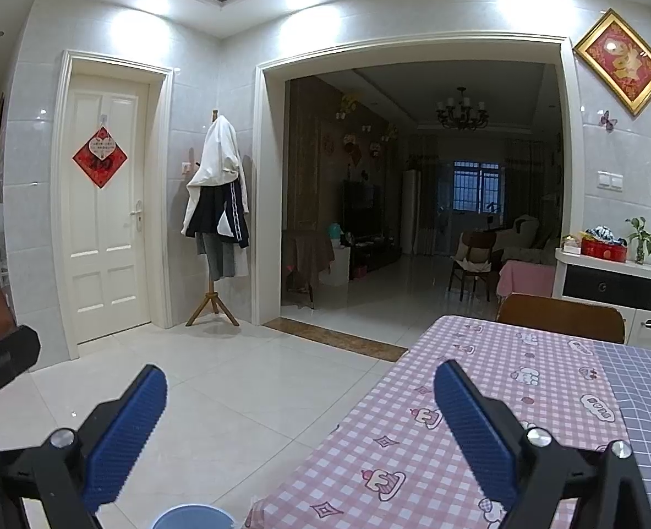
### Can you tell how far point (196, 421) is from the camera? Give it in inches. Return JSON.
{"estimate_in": 55.8}

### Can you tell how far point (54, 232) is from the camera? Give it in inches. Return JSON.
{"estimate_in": 64.2}

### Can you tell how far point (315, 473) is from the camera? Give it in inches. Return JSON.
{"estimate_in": 13.7}

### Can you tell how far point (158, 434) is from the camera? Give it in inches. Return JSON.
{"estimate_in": 50.0}

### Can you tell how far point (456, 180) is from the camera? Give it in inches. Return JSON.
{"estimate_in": 223.0}

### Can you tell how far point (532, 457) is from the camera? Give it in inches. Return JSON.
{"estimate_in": 2.7}

